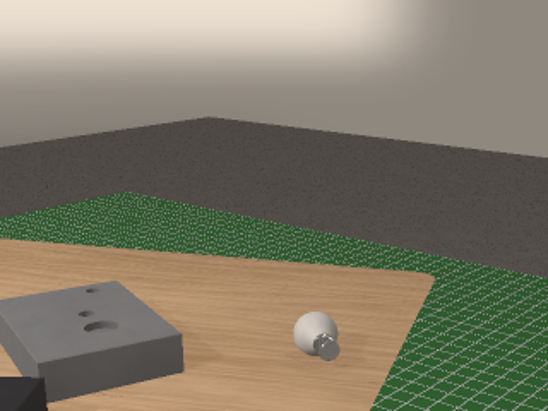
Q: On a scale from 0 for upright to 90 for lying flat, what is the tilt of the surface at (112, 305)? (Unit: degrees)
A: 90
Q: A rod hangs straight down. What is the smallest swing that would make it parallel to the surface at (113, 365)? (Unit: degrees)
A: 0
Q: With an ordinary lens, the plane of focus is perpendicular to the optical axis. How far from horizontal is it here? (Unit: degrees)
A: 77
